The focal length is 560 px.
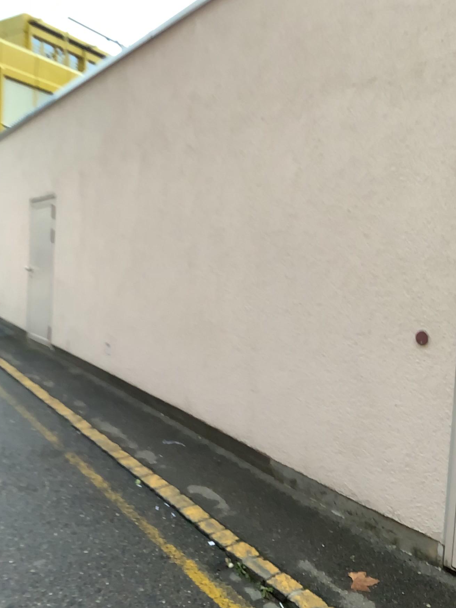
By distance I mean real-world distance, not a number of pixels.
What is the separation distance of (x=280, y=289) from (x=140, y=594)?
1.95 meters

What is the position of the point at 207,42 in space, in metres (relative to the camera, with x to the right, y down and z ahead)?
(-0.16, -2.06, 4.38)

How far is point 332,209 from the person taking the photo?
3.27m

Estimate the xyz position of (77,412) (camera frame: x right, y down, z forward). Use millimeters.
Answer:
(-1331, 957, 4959)

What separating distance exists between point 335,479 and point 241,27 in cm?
318

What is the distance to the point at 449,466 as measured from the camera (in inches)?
103

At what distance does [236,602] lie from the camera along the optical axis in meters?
2.45

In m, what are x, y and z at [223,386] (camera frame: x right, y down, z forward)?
(-0.04, 0.61, 4.18)

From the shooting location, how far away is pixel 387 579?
2597mm

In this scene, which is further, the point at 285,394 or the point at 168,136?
the point at 168,136

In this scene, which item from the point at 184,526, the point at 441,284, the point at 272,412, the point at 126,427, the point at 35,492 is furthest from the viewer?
the point at 126,427

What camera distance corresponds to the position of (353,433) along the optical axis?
3135mm

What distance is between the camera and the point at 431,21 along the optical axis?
274cm

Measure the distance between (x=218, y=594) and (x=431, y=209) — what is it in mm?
2052

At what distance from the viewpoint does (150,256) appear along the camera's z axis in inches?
196

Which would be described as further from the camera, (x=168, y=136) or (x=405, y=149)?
(x=168, y=136)

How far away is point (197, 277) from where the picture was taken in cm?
443

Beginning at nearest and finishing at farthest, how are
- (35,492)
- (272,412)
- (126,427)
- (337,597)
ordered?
(337,597) → (35,492) → (272,412) → (126,427)

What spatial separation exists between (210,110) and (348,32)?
1.39 meters

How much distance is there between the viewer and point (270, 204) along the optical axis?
3739 mm

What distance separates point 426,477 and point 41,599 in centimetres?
184

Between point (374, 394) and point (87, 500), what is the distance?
69.6 inches

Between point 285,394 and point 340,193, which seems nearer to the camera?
point 340,193
